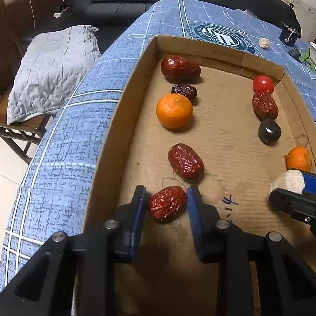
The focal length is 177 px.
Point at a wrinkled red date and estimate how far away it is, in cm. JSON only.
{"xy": [167, 203], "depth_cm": 10.9}
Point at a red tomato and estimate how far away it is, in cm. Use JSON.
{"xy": [263, 84], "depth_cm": 19.2}
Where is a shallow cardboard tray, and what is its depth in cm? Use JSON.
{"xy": [122, 107], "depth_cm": 13.2}
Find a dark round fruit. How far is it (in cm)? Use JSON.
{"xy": [269, 131], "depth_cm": 15.4}
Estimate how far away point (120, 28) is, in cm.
98.7
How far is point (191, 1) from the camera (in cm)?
43.7
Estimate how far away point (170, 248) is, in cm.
10.7
